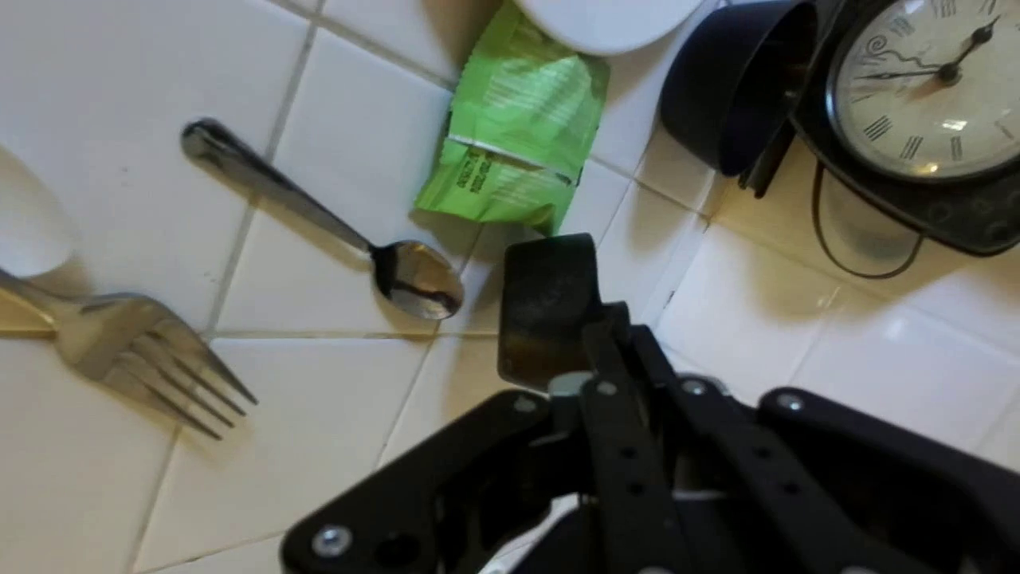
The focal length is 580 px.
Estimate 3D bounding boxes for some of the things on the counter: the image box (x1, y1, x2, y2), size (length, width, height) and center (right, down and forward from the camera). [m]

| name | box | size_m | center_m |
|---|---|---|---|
| metal spoon | [181, 118, 464, 320] | [0.125, 0.028, 0.018] | [-0.059, -0.020, 0.218] |

